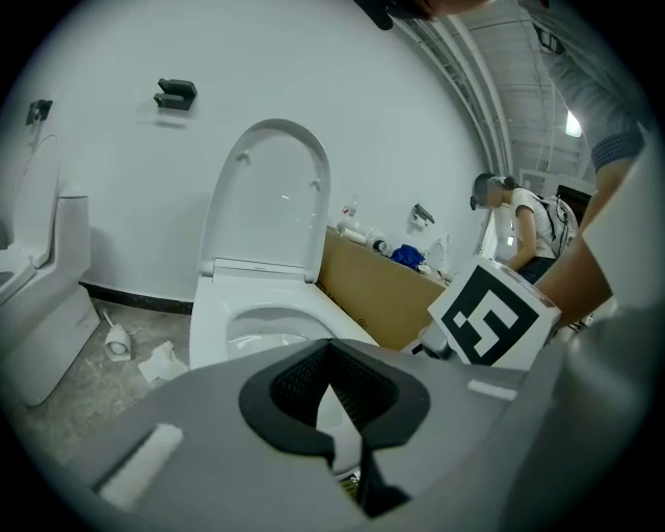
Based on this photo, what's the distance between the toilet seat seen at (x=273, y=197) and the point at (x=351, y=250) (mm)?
306 mm
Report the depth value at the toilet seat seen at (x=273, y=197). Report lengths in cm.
46.9 cm
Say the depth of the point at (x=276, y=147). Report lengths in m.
0.423 m
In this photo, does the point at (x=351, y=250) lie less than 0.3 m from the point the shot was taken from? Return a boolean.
False
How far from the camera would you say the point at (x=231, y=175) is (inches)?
14.8 in
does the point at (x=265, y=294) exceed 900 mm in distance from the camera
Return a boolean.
False
